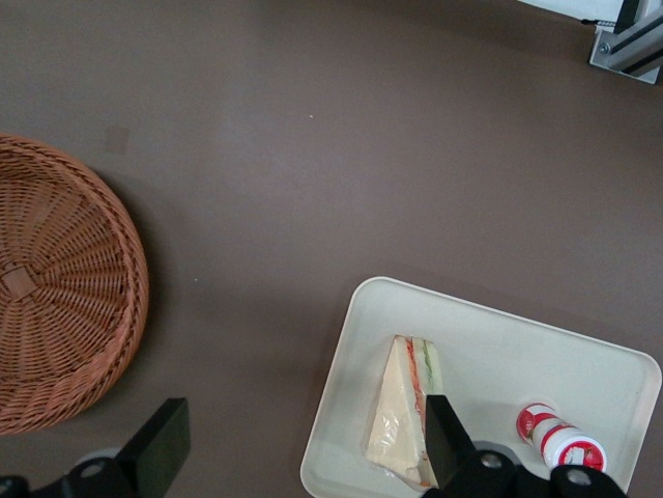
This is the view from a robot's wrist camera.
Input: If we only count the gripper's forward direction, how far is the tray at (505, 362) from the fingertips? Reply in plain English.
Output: The tray is 285mm ahead.
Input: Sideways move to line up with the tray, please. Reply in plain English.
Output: That's 212mm right.
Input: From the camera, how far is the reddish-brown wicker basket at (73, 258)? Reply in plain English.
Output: Somewhere near 431mm.
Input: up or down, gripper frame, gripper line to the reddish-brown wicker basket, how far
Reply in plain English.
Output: Roughly 3mm up.
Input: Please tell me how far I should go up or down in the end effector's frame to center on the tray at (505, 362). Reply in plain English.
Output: You'd move 122mm down.
